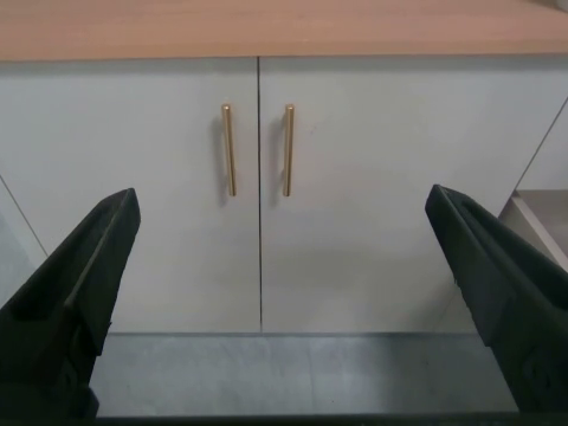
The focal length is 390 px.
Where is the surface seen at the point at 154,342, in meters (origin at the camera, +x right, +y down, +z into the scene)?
(-0.348, 0.345, 0.999)

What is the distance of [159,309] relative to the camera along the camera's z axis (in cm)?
84.4

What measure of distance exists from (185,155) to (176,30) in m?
0.169

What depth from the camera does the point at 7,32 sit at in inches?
18.46

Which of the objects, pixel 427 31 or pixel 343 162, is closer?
pixel 427 31

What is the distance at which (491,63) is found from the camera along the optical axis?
0.486 meters

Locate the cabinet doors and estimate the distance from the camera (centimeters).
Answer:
(258,178), 59.7 centimeters

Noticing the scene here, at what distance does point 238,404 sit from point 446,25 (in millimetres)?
863

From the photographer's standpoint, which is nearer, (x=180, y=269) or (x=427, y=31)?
(x=427, y=31)

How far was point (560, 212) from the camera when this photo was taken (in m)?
0.781

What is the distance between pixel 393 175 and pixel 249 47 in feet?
0.967

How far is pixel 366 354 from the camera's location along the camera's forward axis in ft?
3.312

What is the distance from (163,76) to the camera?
0.473m

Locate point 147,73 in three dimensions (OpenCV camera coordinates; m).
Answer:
(-0.171, -0.174, 0.470)

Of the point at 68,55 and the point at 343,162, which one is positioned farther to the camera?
the point at 343,162

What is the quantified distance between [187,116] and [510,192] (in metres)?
0.519

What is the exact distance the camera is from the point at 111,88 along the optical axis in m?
0.481

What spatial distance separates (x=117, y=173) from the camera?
57.6 centimetres
